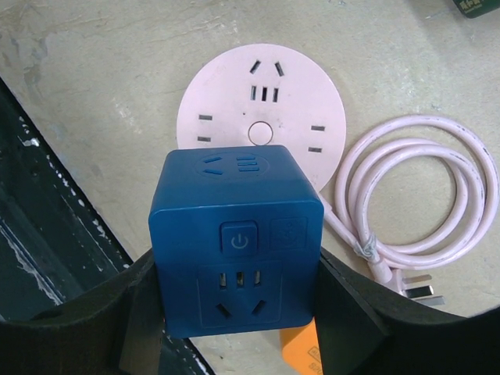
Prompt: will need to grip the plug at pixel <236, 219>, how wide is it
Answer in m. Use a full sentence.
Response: To fit around the plug at pixel <236, 219>, the fingers should spread 0.056 m.

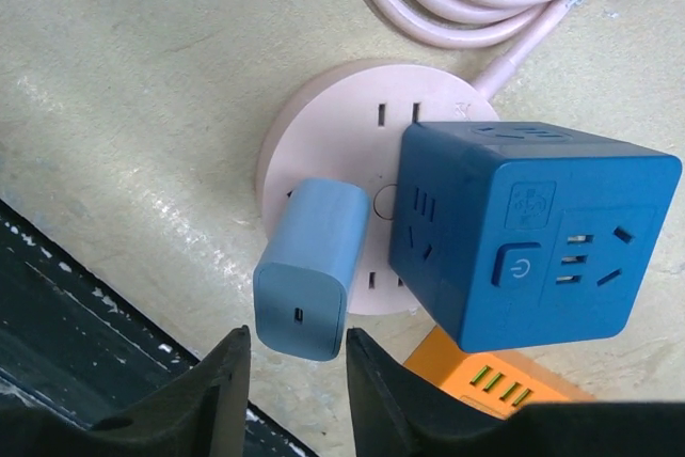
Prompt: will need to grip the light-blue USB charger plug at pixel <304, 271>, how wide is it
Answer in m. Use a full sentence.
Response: To fit around the light-blue USB charger plug at pixel <304, 271>, the fingers should spread 0.026 m.

